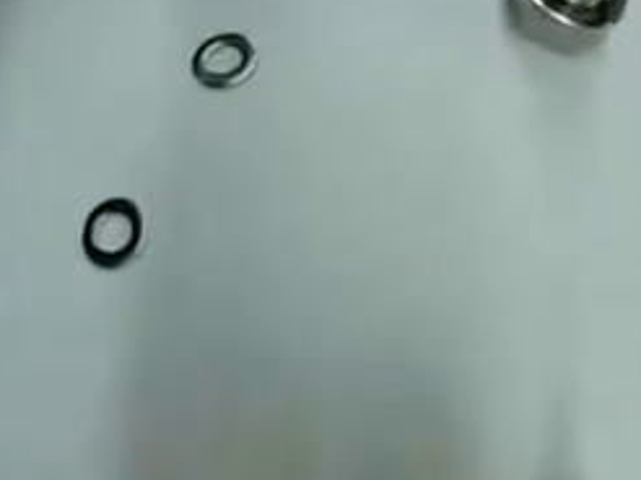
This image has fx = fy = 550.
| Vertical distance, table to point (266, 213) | 0.0 cm. |
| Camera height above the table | 13.1 cm. |
